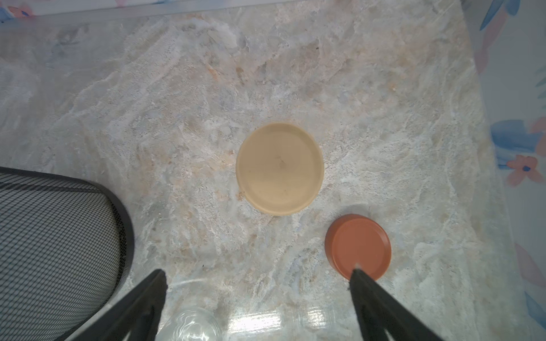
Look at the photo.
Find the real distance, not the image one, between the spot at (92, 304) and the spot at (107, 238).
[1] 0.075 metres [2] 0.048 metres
1
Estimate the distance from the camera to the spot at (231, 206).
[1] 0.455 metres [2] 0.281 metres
2
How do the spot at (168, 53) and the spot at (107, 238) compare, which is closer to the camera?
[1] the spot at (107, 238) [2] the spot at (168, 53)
1
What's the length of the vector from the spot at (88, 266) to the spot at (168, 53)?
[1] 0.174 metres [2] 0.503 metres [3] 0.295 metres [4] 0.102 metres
3
